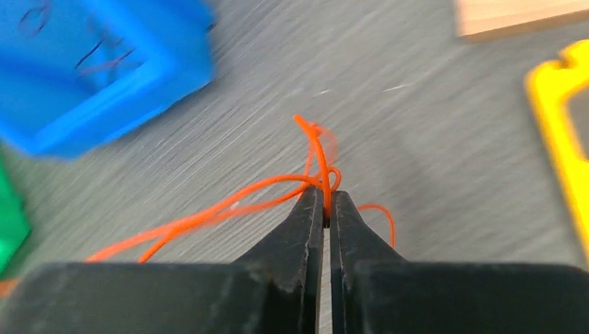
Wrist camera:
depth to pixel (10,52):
32.2 cm
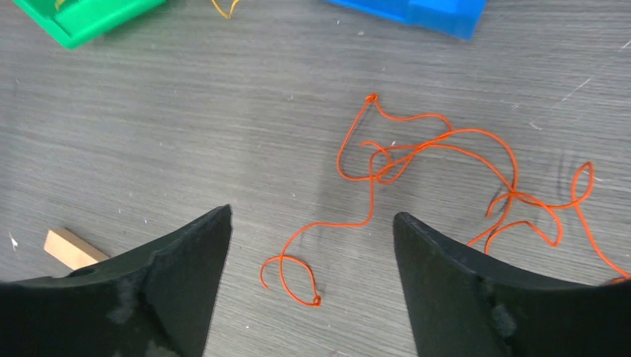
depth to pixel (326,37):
26.2 cm
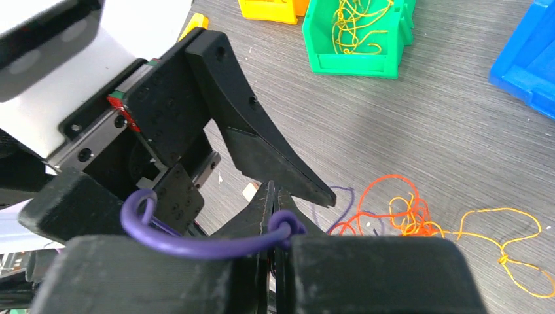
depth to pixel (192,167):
18.9 cm
